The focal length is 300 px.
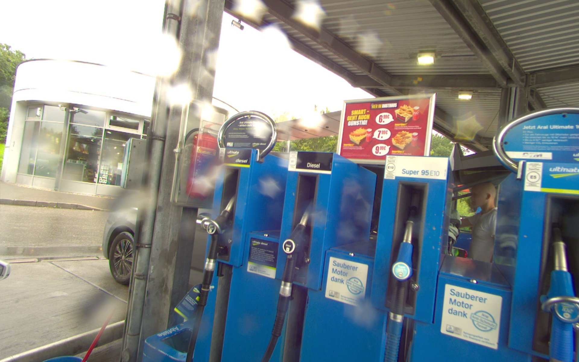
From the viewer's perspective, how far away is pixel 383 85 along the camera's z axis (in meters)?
1.36

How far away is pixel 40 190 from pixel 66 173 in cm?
132

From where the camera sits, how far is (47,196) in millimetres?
10245

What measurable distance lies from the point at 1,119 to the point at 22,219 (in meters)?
33.8

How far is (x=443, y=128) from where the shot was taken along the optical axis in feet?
4.29

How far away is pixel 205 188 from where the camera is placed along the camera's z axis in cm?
179

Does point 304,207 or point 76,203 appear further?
point 76,203

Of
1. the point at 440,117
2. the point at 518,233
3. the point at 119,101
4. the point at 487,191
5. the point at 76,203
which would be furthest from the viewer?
the point at 119,101

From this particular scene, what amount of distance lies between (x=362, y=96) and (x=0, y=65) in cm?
4455

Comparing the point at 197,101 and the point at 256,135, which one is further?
the point at 197,101

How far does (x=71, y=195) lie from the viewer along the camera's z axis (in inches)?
461

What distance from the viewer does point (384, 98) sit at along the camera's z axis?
1.36 m

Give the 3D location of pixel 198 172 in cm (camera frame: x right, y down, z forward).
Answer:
(-57, -10, 183)

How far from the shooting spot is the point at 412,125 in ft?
3.97

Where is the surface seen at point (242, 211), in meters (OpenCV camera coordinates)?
(-0.47, 0.21, 2.84)

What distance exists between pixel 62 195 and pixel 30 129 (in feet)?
18.5

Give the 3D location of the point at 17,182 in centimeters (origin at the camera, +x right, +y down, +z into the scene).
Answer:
(-1273, -32, 1386)

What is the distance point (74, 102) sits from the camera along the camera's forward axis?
12.6 m

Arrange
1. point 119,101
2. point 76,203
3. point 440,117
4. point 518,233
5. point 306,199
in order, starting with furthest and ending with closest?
point 119,101 > point 76,203 > point 306,199 > point 518,233 > point 440,117

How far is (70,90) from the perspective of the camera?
12592mm

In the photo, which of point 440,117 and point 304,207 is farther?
point 304,207

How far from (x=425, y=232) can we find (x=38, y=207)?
1100cm

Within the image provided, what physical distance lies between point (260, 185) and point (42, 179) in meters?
16.0
